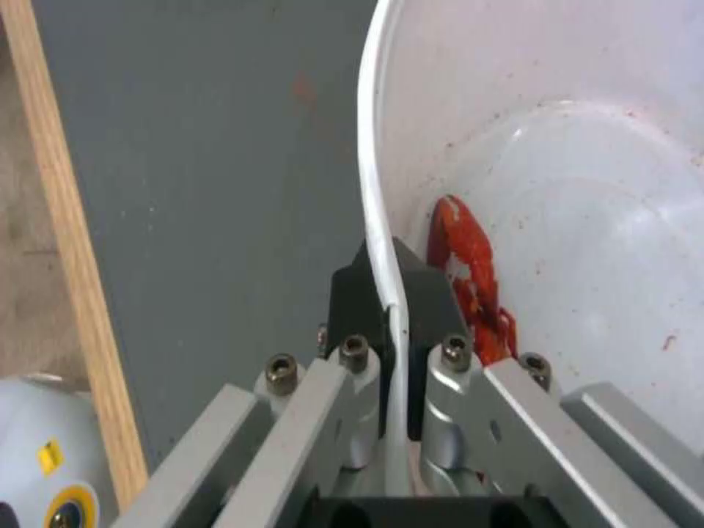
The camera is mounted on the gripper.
Question: How far off is the surface at x=175, y=435 from the surface at x=485, y=63?
Answer: 0.189 m

Question: Let me know the depth of the surface at x=629, y=352.
Answer: 0.169 m

Question: What is the depth value of the surface at x=545, y=129?
Answer: 0.184 m

Question: Depth reading at the surface at x=437, y=72?
Answer: 0.153 m

Question: the surface at x=175, y=435 vs the surface at x=40, y=324, which is further away
Answer: The surface at x=40, y=324

Question: How far off is the surface at x=604, y=184 from whoever took this picture?
Answer: 0.183 m

